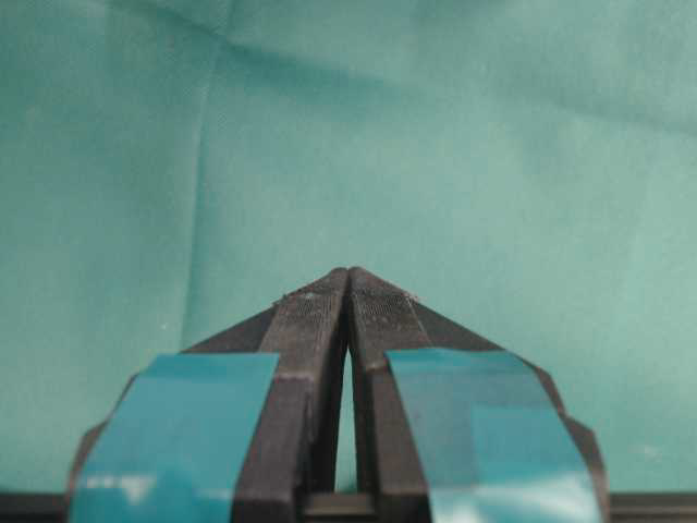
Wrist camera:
Operator: Tell me the distance from the camera to the surface at 328,210.
Robot: 30.5 centimetres.
Operator: How far is it from the surface at 476,295 over to the surface at 400,256?
Robot: About 3.8 centimetres apart.
Operator: Can you tell how far the surface at 625,427 is from the camera?
Robot: 31.5 centimetres from the camera.
Operator: For this image, is the surface at 677,385 less than 70 centimetres away from the camera? Yes or no?
Robot: yes
Operator: Estimate how far the surface at 625,427 lies from the surface at 328,210 in the physical scene.
Robot: About 16.8 centimetres, straight-line.
Operator: The surface at 293,230 from the surface at 677,385, distance?
Robot: Roughly 18.6 centimetres in a straight line.
Operator: Tell me the distance from the viewpoint to the surface at 585,379.
Robot: Close to 31.2 centimetres.
Operator: What's the camera's distance to the surface at 476,295?
Robot: It's 30.8 centimetres away.
